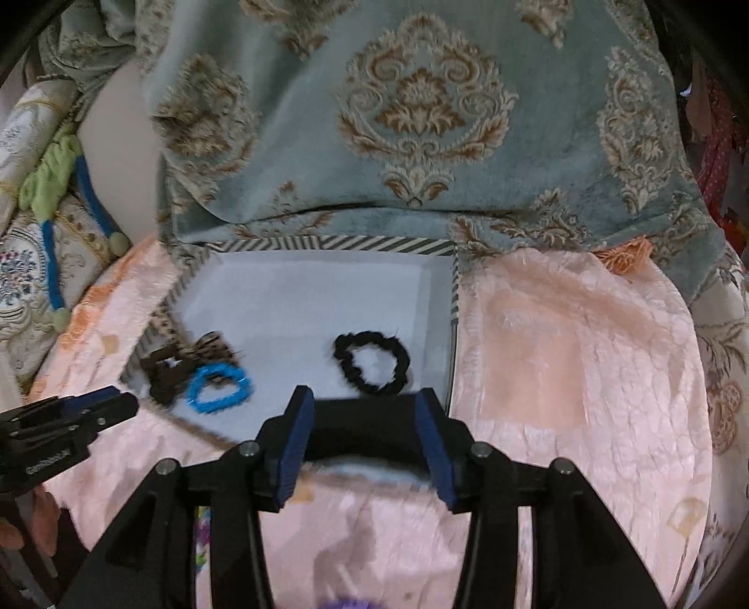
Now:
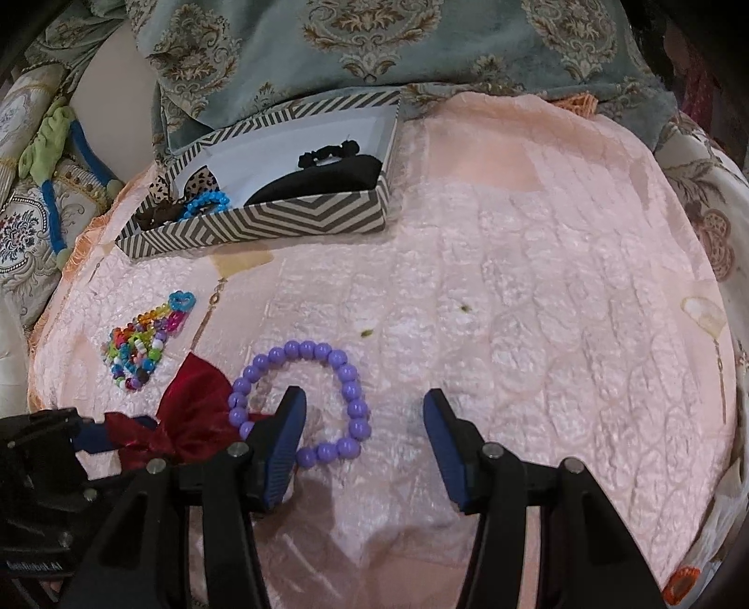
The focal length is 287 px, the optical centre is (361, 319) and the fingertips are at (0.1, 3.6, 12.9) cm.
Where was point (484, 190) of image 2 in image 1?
[534, 435]
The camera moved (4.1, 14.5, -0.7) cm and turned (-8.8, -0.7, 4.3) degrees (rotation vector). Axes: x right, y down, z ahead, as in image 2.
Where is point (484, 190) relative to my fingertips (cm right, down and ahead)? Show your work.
Match in image 1: (534, 435)
Lens distortion: too large to triangulate
Depth by eye ≈ 18.8 cm
Right of the camera ≈ 9.3 cm
Down from the camera ≈ -9.8 cm
Offset = (right, down, depth) - fingertips = (9.3, -9.8, 18.8) - (0.1, 3.6, 12.9) = (9.2, -13.4, 5.9) cm
If I closed now, would that point be between the fingertips? no
